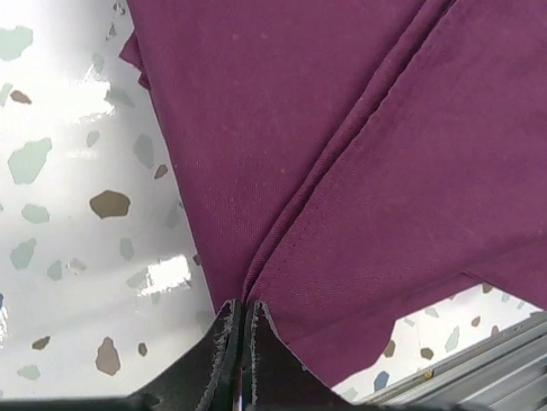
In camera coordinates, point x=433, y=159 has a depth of 245 mm.
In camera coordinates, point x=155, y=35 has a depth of 194 mm.
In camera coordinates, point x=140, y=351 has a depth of 230 mm.
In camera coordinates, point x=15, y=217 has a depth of 203 mm.
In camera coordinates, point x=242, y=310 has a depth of 130 mm.
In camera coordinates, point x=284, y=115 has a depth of 211 mm.
